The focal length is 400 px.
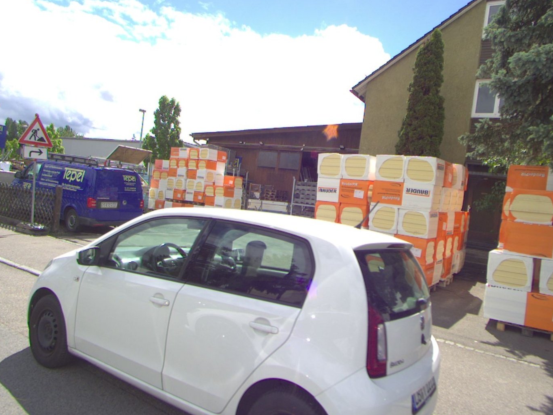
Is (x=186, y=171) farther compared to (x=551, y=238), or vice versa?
(x=186, y=171)

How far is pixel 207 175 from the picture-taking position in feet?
61.7

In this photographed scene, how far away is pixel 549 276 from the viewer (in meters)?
5.41

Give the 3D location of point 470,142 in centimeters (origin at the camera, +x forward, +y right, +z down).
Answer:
(673, 336, -109)

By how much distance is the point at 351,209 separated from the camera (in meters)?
8.16

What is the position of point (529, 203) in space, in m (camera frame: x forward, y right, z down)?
(5.74, 3.78, -0.07)

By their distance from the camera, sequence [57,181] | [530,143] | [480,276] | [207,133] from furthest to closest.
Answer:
1. [207,133]
2. [57,181]
3. [480,276]
4. [530,143]

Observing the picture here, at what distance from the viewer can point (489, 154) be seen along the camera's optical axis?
756 centimetres

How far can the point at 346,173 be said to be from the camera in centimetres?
820

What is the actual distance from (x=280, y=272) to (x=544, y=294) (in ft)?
13.7

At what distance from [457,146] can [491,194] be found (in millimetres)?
3532

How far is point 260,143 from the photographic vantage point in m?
24.7

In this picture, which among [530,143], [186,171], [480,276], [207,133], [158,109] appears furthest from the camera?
[158,109]

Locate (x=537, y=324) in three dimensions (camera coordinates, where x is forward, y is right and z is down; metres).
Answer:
(5.48, 3.76, 1.61)

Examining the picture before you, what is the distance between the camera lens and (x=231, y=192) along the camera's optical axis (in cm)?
1835

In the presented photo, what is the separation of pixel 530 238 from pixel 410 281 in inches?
144

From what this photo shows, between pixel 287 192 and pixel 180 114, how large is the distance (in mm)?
21070

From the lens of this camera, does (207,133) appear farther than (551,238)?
Yes

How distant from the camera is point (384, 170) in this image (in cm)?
775

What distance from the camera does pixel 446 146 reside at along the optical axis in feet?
46.2

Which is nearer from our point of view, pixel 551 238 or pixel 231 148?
pixel 551 238

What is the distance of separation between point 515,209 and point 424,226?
67.3 inches

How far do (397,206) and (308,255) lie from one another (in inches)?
222
